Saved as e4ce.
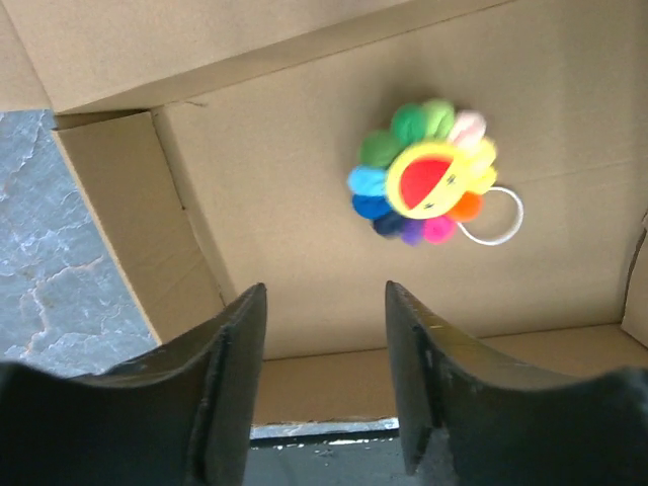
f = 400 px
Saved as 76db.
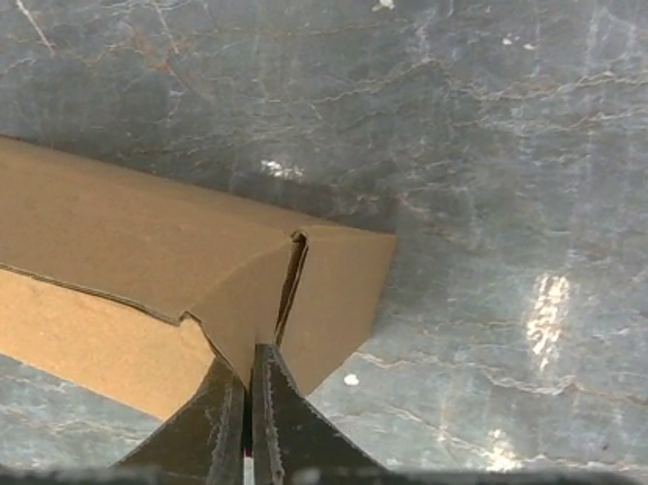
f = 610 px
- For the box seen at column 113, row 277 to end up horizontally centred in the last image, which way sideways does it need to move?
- Right.
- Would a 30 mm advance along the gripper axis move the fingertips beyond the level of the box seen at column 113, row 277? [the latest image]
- Yes.
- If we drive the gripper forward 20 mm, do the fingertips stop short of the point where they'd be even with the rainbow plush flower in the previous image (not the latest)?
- Yes.
